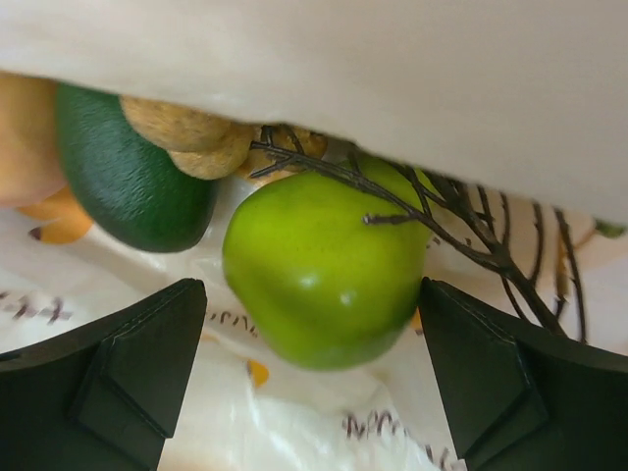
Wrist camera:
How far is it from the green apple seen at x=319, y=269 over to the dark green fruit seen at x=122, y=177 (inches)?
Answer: 3.0 inches
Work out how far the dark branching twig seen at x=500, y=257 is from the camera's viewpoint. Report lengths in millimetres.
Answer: 128 millimetres
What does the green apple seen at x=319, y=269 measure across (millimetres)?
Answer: 71 millimetres
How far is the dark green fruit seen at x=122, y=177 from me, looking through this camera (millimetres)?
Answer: 133 millimetres
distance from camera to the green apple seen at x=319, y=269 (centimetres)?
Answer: 11.9 centimetres
